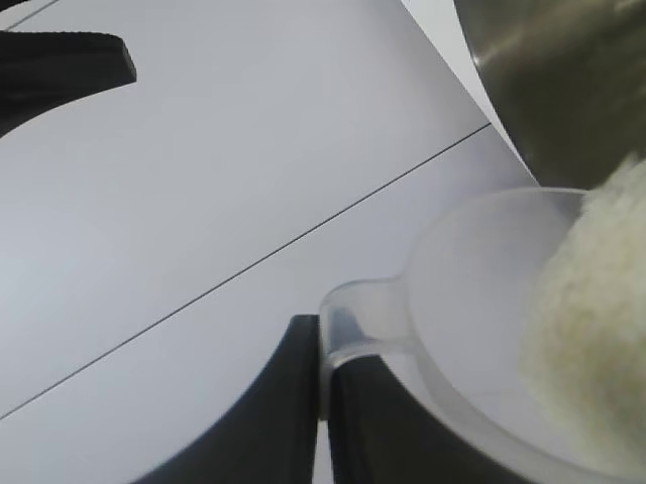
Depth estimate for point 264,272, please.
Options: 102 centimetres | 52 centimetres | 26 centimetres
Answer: 52 centimetres
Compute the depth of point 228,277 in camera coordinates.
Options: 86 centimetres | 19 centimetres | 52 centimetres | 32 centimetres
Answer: 52 centimetres
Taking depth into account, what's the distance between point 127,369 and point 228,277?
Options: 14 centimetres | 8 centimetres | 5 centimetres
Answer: 14 centimetres
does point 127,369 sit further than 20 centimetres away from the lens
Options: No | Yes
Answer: Yes
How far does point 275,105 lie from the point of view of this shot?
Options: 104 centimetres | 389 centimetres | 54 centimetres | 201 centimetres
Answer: 54 centimetres
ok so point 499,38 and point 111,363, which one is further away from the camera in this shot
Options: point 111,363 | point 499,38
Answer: point 111,363
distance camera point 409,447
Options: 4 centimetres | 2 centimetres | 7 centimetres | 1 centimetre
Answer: 7 centimetres
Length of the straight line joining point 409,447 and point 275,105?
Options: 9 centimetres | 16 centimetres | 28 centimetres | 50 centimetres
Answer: 50 centimetres
